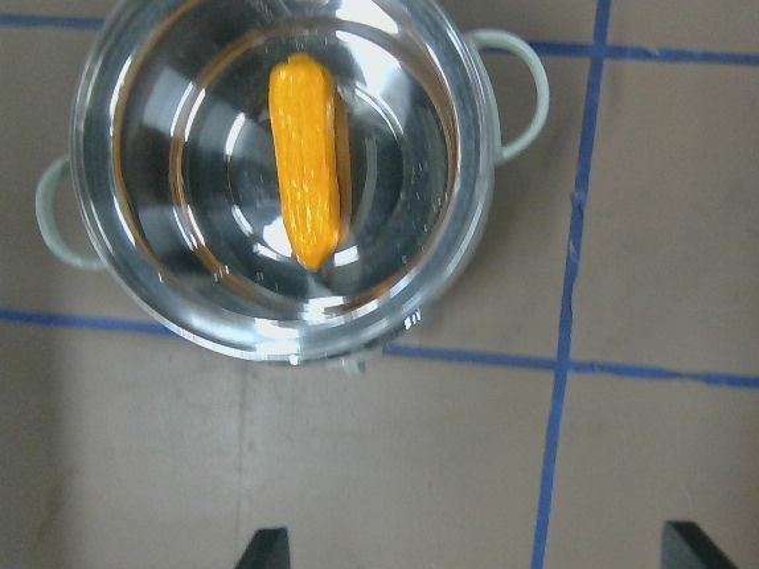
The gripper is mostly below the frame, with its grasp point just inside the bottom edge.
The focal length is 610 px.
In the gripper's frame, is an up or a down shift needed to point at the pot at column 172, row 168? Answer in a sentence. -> For pointing at the pot at column 172, row 168, the required vertical shift in the gripper's own frame is up.
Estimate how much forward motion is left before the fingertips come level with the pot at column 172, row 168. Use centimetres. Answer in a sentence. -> The forward offset of the pot at column 172, row 168 from the gripper's fingertips along the approach axis is 25.1 centimetres.
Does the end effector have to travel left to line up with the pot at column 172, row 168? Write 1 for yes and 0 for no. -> 1
